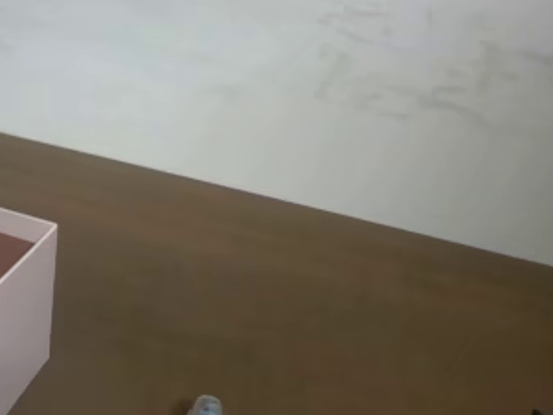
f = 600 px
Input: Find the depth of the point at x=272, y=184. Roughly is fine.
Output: approximately 63 cm
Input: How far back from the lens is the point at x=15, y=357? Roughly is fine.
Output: approximately 28 cm
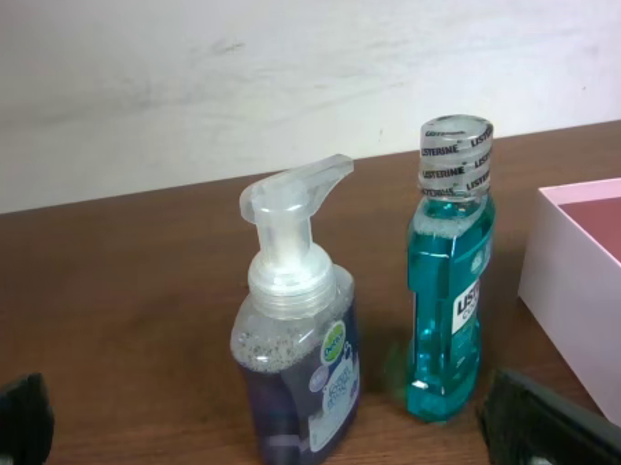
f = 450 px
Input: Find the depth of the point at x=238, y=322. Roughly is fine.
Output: approximately 21 cm
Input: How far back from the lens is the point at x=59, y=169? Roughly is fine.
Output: approximately 59 cm
